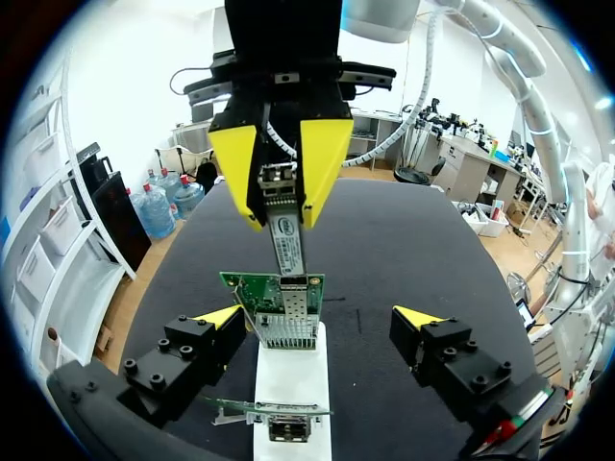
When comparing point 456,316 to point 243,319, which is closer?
point 243,319

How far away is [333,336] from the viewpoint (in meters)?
0.23

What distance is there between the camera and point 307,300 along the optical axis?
0.435ft

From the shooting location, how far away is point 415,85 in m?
1.94

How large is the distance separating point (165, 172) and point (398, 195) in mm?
1917

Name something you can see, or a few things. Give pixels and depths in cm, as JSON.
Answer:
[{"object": "white holder", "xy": [291, 384], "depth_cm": 16.8}, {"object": "optical module", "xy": [286, 220], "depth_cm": 9.8}, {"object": "green network card", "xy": [286, 305], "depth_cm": 13.4}]

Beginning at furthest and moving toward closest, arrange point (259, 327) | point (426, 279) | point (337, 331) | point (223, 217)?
point (223, 217), point (426, 279), point (337, 331), point (259, 327)

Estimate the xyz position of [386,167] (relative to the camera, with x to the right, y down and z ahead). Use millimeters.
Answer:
(1006, -972, 2688)

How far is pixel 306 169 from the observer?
94 millimetres

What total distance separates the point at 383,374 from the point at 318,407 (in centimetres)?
8.7

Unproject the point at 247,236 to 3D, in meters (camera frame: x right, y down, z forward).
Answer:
(-0.128, 0.003, 0.359)

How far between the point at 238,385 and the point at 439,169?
1590 mm

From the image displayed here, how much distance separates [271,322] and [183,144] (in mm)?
3007

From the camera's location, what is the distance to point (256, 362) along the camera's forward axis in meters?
0.20

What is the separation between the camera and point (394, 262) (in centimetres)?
32.5

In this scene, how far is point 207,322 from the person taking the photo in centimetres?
7.5

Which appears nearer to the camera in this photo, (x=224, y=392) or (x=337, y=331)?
(x=224, y=392)

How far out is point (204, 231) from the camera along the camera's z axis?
14.31 inches
